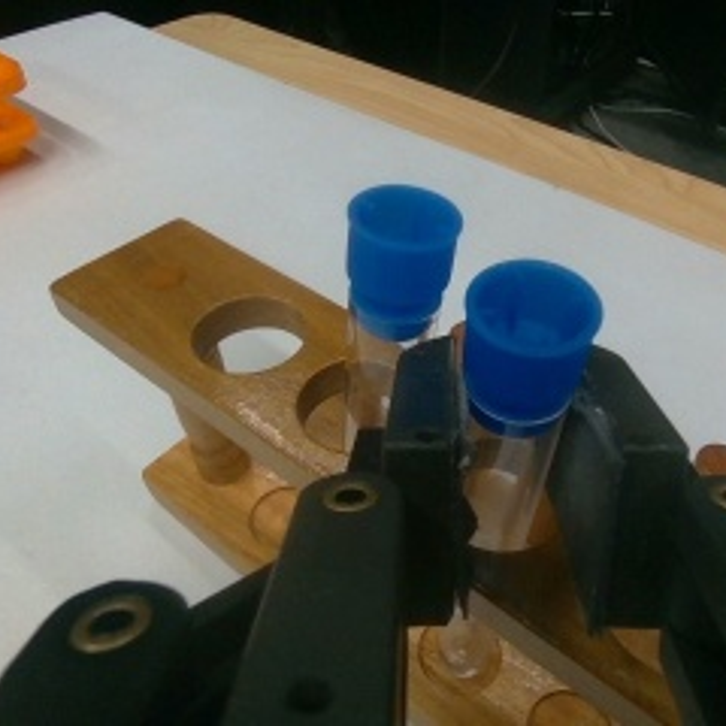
[request] Edge to edge, how wide is the blue cap seen at x=403, y=219 (centimeters)?
[reply] 1.4 centimetres
